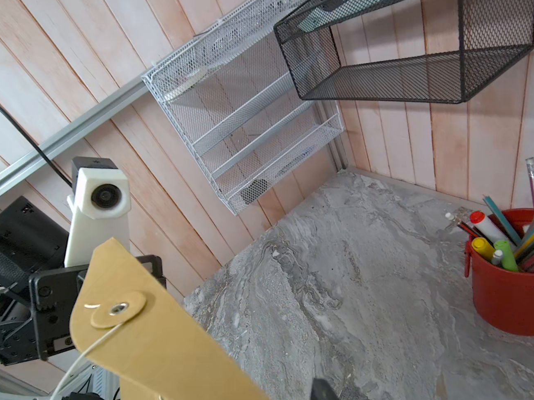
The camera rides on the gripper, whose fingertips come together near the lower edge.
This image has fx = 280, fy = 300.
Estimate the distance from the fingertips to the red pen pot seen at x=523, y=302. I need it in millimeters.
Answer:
approx. 366 mm
